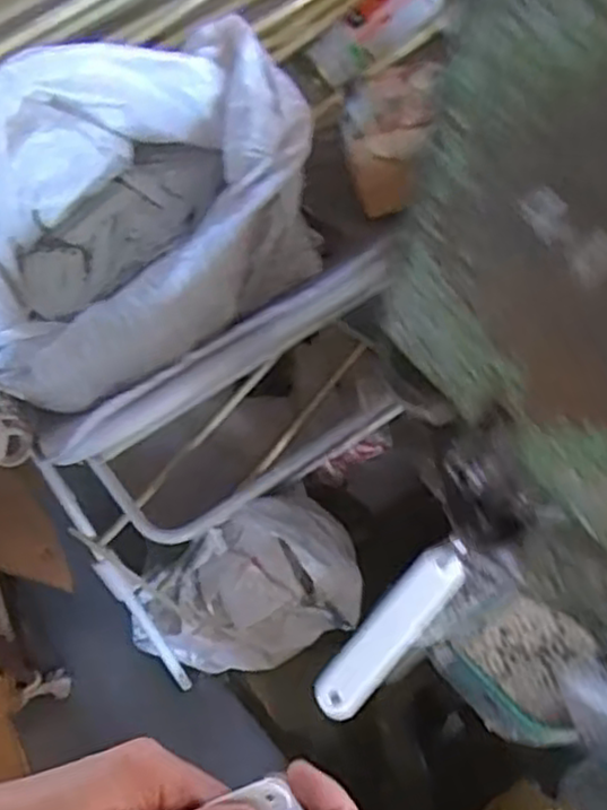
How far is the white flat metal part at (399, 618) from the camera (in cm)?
35.8
